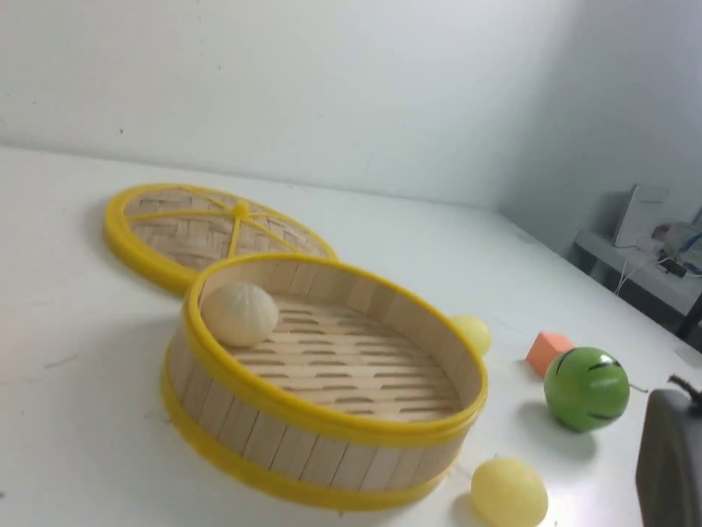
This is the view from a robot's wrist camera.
**Question:** Camera-to-steamer basket located at (x=330, y=412) range? Answer in centimeters. Answer in a sentence.
**Answer:** The distance from the camera to the steamer basket located at (x=330, y=412) comes out to 37.9 cm.

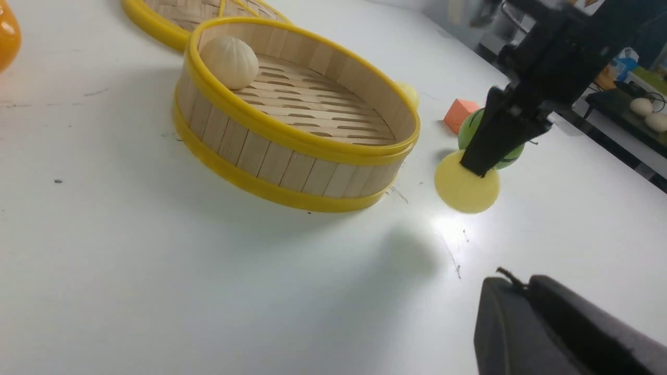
**Question:** Camera-to-steamer basket located at (x=306, y=136) range? Answer in centimeters. Answer in a sentence.
**Answer:** The distance from the camera to the steamer basket located at (x=306, y=136) comes out to 34.8 cm.

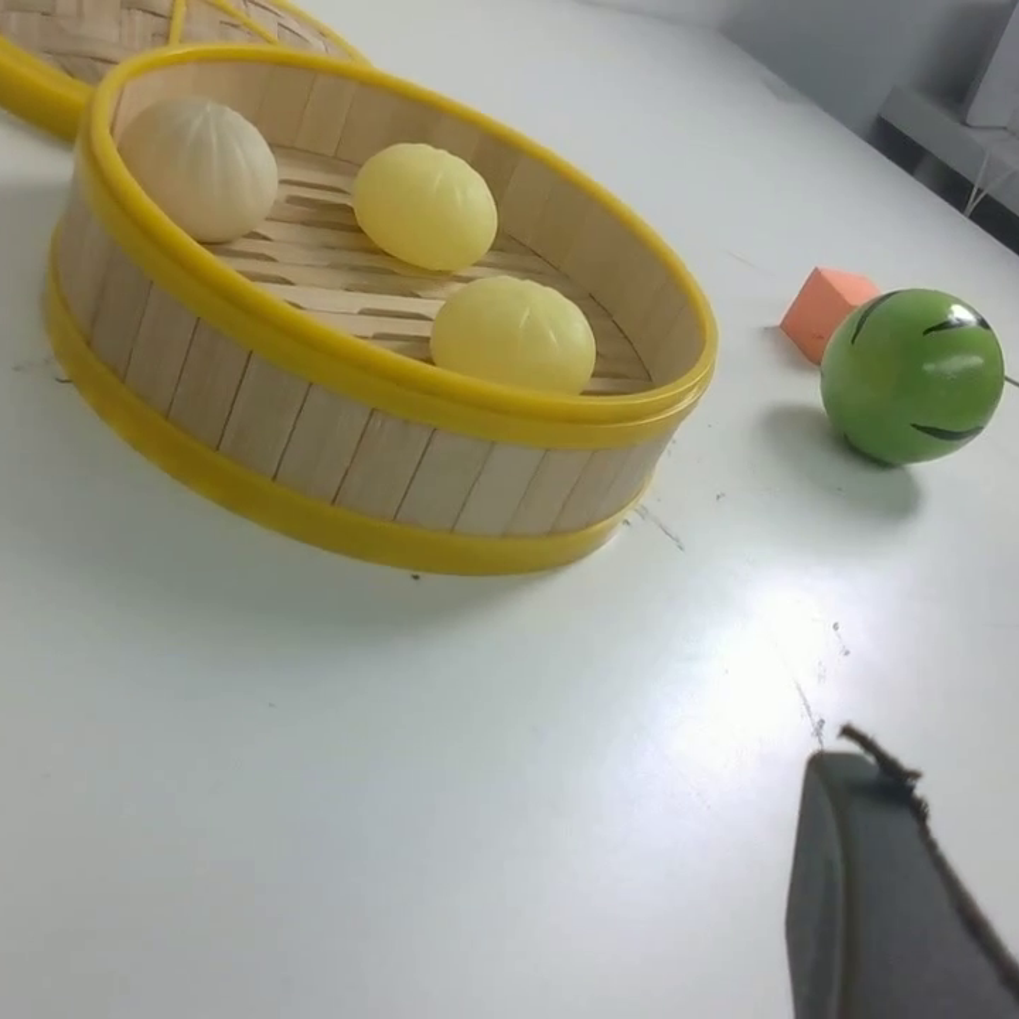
**Question:** Camera-to-steamer basket located at (x=245, y=344) range? Answer in centimeters. Answer in a sentence.
**Answer:** The distance from the camera to the steamer basket located at (x=245, y=344) comes out to 34.9 cm.

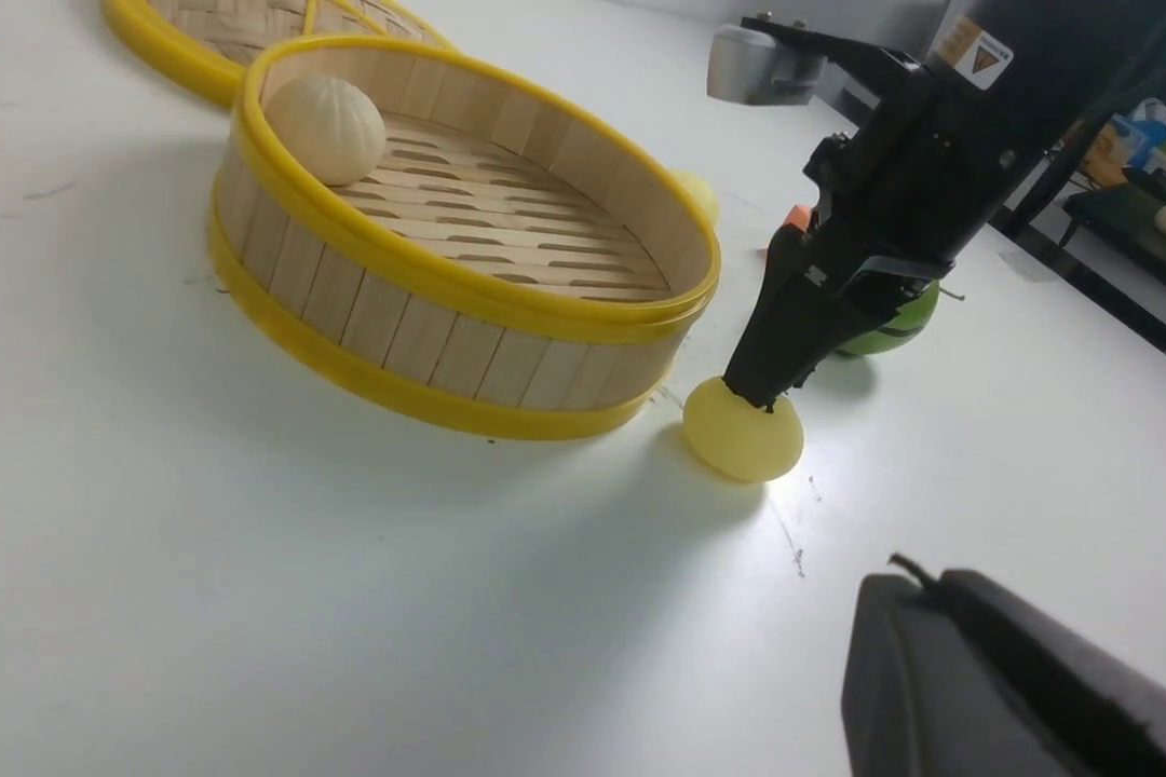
**Question:** Camera-to-steamer basket located at (x=480, y=284) range? Answer in centimeters. Answer in a sentence.
**Answer:** The distance from the camera to the steamer basket located at (x=480, y=284) comes out to 34.7 cm.

